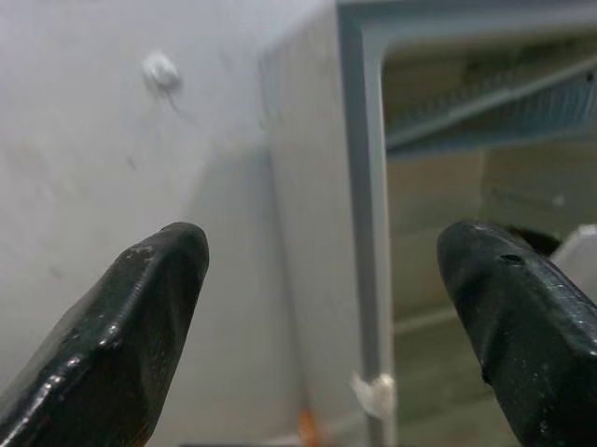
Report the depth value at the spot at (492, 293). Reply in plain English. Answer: The camera is separated from the spot at (492, 293) by 7.6 centimetres.
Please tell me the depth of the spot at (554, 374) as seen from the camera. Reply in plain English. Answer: The camera sees the spot at (554, 374) at a depth of 6.0 centimetres.
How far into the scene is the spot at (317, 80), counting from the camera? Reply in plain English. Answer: Looking through the camera, the spot at (317, 80) is about 32.3 centimetres away.
